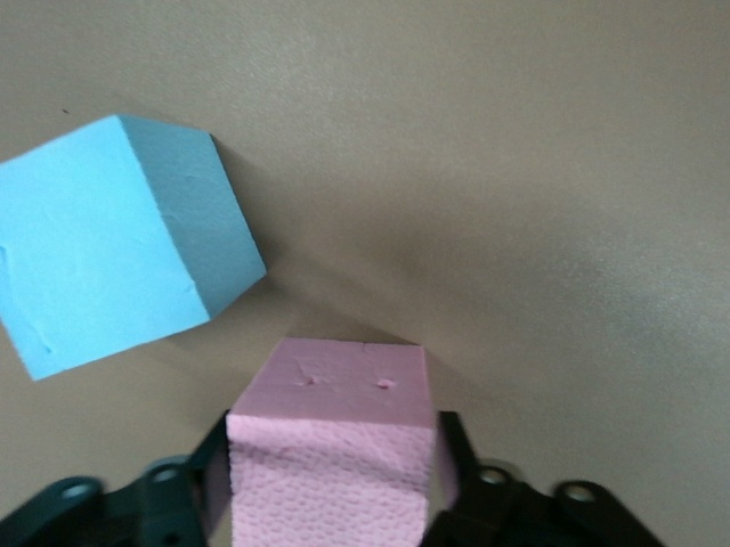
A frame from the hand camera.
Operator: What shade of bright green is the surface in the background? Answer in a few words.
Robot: It isn't green; it's greyish beige.
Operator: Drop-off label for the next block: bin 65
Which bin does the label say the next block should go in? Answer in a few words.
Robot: Bin 65
Operator: The pink cube @ [332, 439] — depth? Roughly is fine. Write numbers in words.
Robot: One hundred twenty-eight millimetres
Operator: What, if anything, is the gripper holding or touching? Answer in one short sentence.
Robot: The gripper has a pink foam-like block between its black fingers.
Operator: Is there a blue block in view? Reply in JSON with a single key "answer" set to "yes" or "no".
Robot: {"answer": "yes"}
Operator: quick q: the point at [53, 95] under 90 millimetres from the cam?
Robot: No
Operator: is the point at [682, 70] closer than 64 millimetres to the camera
Robot: No
Operator: the depth at the blue cube @ [114, 238]? Roughly is fine. Write numbers in words.
Robot: One hundred nineteen millimetres
